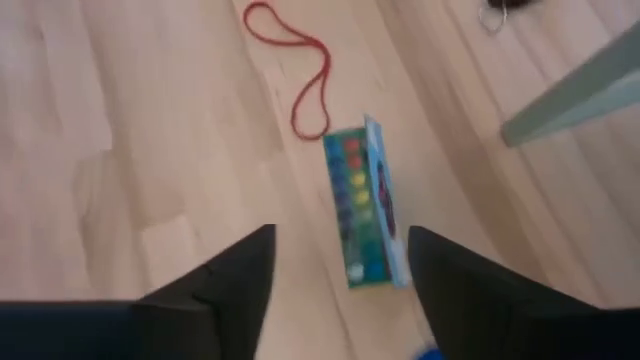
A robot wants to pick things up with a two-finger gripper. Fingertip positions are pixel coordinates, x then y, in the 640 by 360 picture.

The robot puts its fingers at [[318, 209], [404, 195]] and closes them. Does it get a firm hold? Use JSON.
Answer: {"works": true}

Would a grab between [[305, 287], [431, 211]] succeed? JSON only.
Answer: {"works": true}

